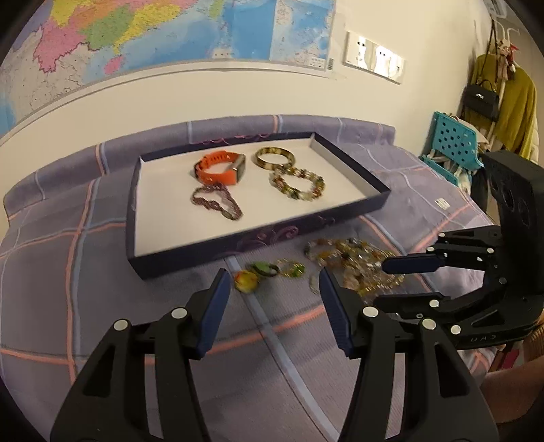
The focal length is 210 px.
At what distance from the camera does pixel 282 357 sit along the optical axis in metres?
0.122

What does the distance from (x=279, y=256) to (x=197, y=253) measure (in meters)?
0.073

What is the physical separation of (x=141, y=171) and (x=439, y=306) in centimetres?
34.4

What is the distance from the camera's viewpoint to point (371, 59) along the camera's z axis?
36.1 centimetres

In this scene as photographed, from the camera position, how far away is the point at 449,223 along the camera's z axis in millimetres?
254

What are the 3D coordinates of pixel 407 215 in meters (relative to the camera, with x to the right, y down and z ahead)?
(0.191, -0.005, 0.256)

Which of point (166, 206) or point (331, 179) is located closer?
point (166, 206)

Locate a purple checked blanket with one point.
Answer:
(61,245)

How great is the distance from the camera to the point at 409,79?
0.446 meters

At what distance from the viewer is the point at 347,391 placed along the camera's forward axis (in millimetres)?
102

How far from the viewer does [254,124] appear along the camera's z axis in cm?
35.9

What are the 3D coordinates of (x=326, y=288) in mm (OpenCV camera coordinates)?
(28, 37, 104)

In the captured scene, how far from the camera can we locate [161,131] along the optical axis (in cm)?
29.4

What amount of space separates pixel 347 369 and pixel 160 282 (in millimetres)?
161

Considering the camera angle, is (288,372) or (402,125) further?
(402,125)

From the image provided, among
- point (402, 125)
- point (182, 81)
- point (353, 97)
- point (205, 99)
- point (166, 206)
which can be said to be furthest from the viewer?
point (402, 125)

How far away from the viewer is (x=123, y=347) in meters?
0.050

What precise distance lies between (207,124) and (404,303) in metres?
0.371
